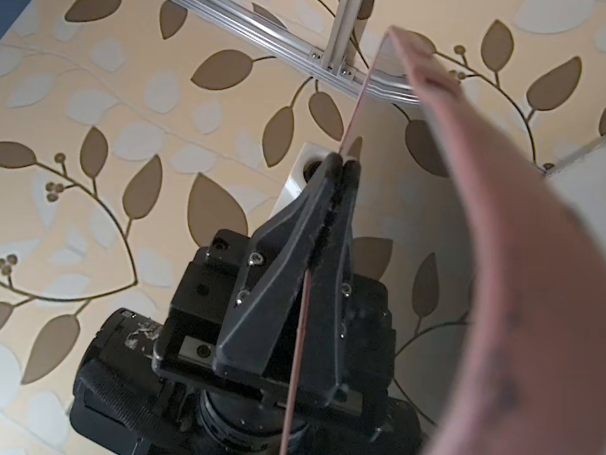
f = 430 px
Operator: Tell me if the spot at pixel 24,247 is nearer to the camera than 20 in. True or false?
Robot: false
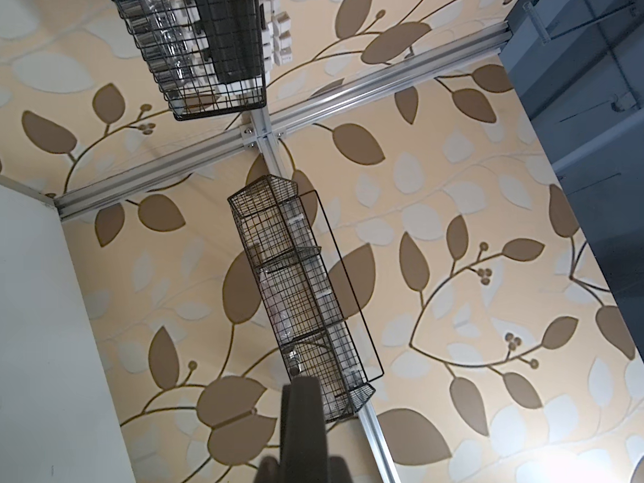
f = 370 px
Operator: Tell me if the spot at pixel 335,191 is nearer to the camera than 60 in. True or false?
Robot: true
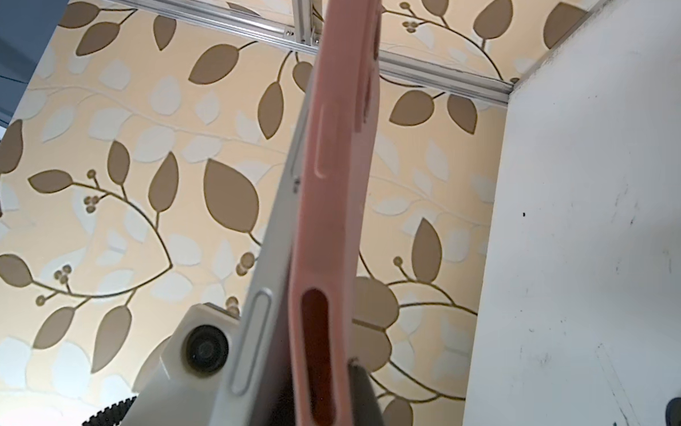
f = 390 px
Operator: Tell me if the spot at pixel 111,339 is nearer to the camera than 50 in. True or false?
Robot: true
